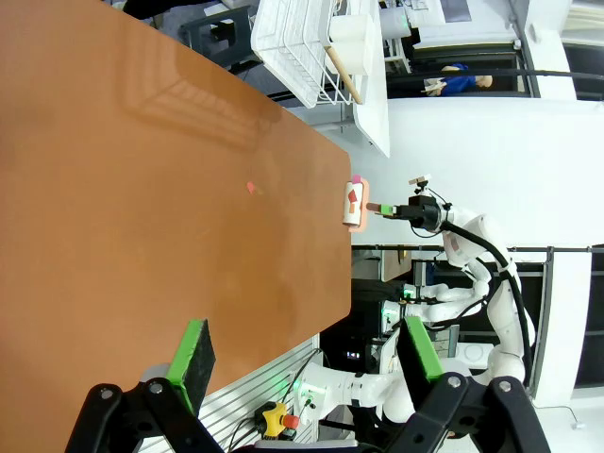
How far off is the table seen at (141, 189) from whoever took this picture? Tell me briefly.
Looks like 0.415 m.
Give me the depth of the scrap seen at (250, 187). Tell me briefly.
I'd say 0.636 m.
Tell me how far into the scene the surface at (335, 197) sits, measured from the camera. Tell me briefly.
1.012 m, roughly.
